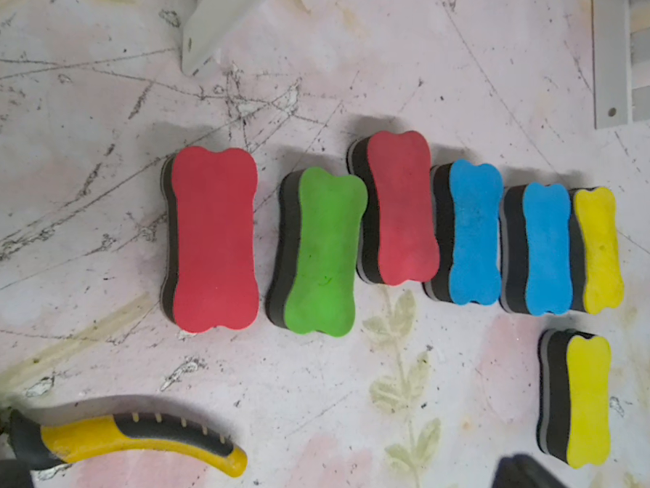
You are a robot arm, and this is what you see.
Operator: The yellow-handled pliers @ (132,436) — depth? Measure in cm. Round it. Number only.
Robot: 19
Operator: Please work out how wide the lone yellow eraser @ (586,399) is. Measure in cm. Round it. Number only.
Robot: 4
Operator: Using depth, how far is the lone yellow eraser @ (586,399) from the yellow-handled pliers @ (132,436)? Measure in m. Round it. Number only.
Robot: 0.26
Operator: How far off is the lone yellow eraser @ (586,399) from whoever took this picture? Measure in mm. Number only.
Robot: 290
